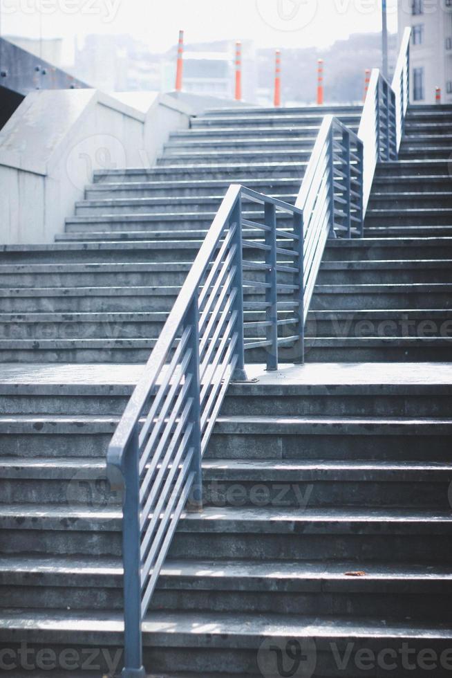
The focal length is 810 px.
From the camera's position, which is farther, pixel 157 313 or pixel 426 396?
pixel 157 313

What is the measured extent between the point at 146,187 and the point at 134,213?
601 mm

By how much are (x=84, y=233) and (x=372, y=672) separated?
18.5 ft

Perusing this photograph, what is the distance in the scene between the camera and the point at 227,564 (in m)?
3.82

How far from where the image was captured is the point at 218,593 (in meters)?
3.64

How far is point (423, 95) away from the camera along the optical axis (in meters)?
56.4

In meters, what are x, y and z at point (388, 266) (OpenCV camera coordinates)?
(1.35, -0.61, 6.75)

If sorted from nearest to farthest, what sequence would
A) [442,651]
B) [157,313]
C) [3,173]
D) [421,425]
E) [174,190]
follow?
1. [442,651]
2. [421,425]
3. [157,313]
4. [3,173]
5. [174,190]

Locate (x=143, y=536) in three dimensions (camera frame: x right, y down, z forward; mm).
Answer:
(-411, 982, 4016)

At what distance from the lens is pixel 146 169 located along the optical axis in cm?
940

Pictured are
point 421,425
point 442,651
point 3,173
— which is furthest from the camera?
point 3,173

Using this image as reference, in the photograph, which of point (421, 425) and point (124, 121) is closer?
point (421, 425)

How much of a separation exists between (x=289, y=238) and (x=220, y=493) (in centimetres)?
229

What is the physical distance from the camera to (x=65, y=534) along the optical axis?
3.96m

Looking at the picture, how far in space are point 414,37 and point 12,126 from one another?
56253 millimetres

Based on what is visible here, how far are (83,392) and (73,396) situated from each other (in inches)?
2.5

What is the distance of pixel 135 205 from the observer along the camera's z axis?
8633mm

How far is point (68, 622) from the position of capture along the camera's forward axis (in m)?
3.52

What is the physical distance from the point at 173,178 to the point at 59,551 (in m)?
6.15

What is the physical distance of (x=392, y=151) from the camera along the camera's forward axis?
32.7 feet

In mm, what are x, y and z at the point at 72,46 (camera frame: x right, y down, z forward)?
(-2267, -4324, 11953)

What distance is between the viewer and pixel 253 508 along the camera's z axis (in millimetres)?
4098

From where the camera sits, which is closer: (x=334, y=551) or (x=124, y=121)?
(x=334, y=551)
